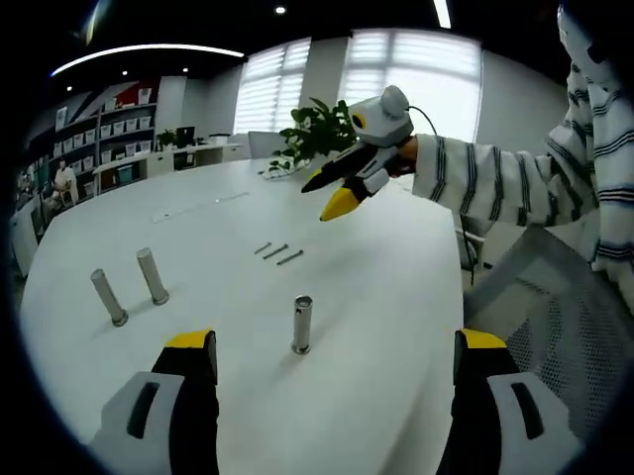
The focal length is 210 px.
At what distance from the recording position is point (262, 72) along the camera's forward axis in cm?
280.8

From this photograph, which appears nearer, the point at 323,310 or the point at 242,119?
the point at 323,310

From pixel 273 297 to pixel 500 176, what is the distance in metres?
0.336

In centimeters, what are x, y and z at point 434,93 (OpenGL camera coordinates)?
(117.1, 170.8, -174.9)

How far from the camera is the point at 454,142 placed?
0.232 meters

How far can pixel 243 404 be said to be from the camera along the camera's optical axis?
0.385 ft

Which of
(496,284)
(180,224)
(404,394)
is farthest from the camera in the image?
(180,224)

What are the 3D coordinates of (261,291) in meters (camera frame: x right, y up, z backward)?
(-0.085, -0.058, -0.238)

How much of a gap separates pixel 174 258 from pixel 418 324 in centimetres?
35.0

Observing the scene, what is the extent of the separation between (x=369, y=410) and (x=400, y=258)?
27.0cm

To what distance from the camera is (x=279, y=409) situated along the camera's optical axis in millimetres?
122

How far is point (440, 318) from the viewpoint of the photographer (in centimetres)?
23.6

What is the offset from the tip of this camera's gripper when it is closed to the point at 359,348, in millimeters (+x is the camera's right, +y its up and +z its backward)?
(23, -46, -73)

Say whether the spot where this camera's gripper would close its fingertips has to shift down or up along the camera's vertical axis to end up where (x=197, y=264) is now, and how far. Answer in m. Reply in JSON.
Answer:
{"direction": "up", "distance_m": 0.027}

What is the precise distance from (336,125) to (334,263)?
700 millimetres

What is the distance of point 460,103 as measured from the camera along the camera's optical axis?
164.8cm

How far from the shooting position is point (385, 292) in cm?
27.2

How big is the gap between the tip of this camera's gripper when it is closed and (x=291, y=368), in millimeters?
77

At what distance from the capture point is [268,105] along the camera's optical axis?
297.3 centimetres

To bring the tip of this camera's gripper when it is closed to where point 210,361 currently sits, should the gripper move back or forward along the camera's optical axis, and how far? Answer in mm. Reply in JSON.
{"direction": "back", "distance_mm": 44}

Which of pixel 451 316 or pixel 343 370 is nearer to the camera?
pixel 343 370

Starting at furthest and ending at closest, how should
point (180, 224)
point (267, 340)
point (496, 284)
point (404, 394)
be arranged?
point (180, 224)
point (496, 284)
point (267, 340)
point (404, 394)

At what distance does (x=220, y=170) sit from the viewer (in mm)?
823

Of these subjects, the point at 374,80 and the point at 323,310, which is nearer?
the point at 323,310

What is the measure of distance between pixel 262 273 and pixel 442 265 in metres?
0.315

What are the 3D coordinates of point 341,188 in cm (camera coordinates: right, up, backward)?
(1.0, 5.9, -22.5)

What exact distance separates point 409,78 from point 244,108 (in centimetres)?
310.6
